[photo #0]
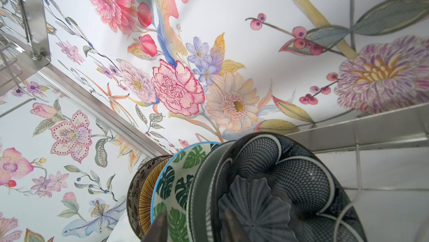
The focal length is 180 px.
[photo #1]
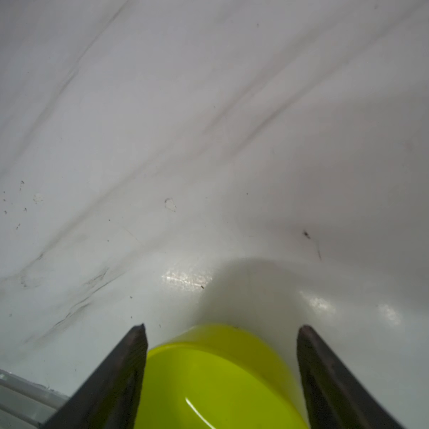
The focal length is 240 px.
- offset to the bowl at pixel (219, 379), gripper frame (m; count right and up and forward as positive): (0.00, -0.08, 0.03)
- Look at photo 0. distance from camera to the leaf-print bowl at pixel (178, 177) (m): 0.18
